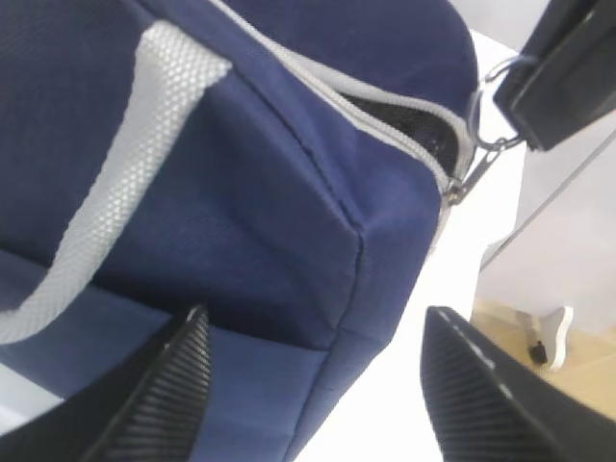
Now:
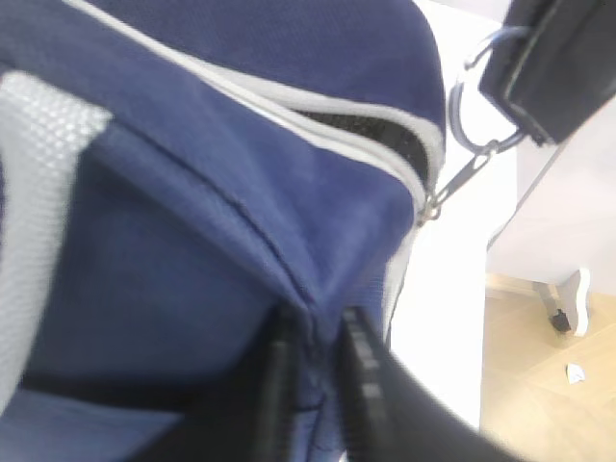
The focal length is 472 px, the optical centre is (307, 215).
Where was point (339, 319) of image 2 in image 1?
moved
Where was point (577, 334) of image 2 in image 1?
[553, 368]
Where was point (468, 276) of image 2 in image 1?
[461, 280]
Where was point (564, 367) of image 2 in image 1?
hidden
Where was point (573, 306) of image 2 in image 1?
[552, 340]
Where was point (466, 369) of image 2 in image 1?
hidden
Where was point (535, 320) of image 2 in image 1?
[514, 348]
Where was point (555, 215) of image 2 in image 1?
[549, 248]
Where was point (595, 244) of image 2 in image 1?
[583, 284]
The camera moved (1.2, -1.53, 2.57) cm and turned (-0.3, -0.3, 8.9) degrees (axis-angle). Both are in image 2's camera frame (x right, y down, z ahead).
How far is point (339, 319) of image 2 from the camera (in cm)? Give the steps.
Same point in image 1: it moved, so can't triangulate
Depth by eye: about 10.5 cm
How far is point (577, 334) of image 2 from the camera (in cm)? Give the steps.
Same point in image 1: (553, 368)
Lens distortion: small
With the camera's turn undone = (553, 368) rotated by (0.3, 0.3, -8.9) degrees = (576, 326)
Disparity in y = 326 - 334 = -8 px, too small to triangulate
Depth by eye: about 127.3 cm
